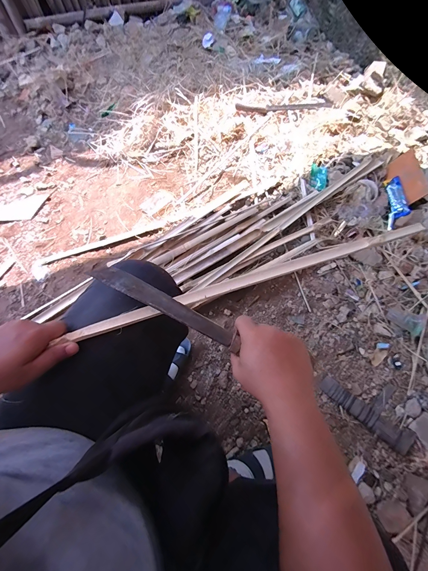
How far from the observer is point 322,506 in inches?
9.58

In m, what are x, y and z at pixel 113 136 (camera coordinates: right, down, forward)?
(-0.422, -0.624, 1.140)

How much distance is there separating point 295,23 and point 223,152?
0.97m

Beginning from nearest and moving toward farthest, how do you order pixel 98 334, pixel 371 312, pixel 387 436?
pixel 98 334 < pixel 387 436 < pixel 371 312

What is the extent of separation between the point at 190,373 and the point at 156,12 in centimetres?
194.6

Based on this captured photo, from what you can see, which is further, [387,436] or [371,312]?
[371,312]

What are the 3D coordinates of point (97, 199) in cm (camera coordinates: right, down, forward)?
(-44.3, -32.9, 104.0)

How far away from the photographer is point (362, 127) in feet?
3.73

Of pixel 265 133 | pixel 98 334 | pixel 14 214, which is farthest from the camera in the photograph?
pixel 265 133

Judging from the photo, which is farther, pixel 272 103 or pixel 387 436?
pixel 272 103

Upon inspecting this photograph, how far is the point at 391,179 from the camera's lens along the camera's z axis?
95.5cm

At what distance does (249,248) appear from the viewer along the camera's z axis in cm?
88.2

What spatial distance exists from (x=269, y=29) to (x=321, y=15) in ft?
0.85

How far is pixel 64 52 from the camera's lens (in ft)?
4.49

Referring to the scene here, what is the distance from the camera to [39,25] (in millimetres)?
1395

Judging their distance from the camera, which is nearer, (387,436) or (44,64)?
(387,436)

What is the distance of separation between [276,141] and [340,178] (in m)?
0.29

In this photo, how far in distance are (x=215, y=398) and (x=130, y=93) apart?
134.9 centimetres

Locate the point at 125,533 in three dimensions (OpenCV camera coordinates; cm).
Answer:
(-8.4, 23.7, 26.0)

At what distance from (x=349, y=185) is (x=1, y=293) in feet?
3.95

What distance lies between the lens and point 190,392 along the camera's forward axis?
75.1 centimetres

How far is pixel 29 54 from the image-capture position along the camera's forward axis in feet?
4.50

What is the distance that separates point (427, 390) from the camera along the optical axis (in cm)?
75.2
